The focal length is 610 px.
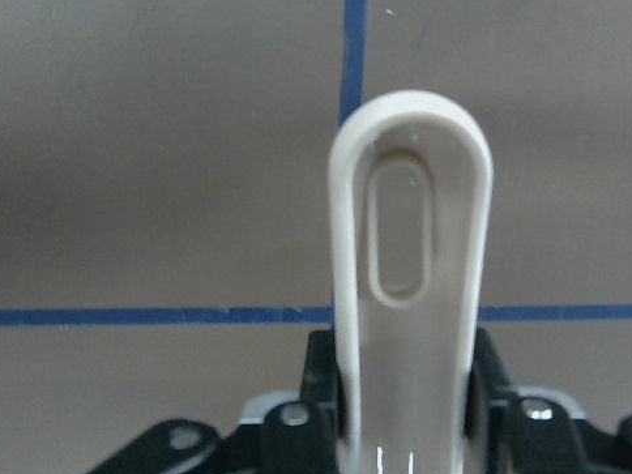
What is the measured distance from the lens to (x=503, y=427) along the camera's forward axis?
0.111 metres

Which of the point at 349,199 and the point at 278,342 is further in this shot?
the point at 278,342

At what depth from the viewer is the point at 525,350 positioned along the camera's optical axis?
0.336 m

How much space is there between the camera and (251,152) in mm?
287

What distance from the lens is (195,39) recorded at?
0.874 feet

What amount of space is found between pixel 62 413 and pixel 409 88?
25.1 centimetres

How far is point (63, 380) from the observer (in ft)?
1.096

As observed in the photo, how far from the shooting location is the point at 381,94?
0.910ft

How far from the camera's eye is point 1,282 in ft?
1.018

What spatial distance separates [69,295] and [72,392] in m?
0.058

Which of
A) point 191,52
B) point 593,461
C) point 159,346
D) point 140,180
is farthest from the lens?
point 159,346

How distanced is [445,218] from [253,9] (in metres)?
0.166

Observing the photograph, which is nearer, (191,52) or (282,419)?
(282,419)

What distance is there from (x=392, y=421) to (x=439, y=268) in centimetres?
4.8

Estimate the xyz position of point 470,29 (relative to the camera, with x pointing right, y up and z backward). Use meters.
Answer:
(0.069, 0.093, -0.266)

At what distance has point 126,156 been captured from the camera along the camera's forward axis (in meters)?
0.286

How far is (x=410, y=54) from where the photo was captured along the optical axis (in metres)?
0.270

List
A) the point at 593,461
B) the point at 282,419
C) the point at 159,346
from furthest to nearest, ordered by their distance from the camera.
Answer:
the point at 159,346
the point at 282,419
the point at 593,461

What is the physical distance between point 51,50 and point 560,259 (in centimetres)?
26.3

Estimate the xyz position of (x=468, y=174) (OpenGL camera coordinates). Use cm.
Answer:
(3.2, 1.3, -12.6)

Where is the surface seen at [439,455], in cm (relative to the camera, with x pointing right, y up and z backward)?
(3.2, -5.6, -15.9)

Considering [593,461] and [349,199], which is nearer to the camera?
[593,461]

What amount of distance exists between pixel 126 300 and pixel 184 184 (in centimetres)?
7.0
